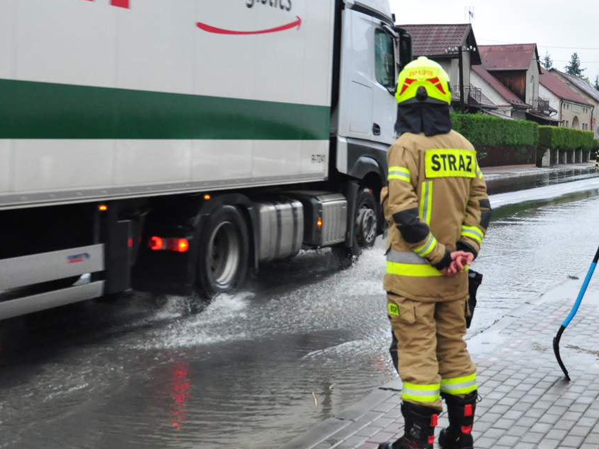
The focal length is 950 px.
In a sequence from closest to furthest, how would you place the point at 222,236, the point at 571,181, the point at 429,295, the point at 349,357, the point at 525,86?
the point at 429,295
the point at 349,357
the point at 222,236
the point at 571,181
the point at 525,86

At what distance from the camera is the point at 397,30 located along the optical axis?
1226cm

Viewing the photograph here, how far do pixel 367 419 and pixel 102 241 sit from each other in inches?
118

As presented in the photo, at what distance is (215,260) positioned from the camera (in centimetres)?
913

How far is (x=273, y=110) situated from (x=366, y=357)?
3074 millimetres

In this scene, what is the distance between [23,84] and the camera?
6215mm

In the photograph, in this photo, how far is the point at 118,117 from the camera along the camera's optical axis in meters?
7.10

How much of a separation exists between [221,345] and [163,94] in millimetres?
2029

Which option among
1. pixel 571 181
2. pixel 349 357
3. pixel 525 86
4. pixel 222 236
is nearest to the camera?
pixel 349 357

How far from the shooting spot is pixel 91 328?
808 cm

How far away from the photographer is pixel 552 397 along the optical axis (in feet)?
19.5

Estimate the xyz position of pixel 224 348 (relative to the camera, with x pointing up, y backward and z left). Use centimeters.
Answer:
(-97, -747, 58)

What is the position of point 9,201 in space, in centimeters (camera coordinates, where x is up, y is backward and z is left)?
(15, -627, 187)

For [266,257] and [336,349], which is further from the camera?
[266,257]

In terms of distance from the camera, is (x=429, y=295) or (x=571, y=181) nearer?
(x=429, y=295)

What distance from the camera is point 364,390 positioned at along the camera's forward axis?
20.6 ft

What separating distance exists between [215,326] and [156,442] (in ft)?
10.0

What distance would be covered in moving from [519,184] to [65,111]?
96.1 feet

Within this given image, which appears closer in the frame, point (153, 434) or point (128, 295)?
point (153, 434)

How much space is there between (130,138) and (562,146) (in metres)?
63.4

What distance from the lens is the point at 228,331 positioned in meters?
8.08

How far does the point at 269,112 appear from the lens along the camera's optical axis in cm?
923

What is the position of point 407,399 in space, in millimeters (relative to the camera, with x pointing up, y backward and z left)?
(-874, -4736, -541)
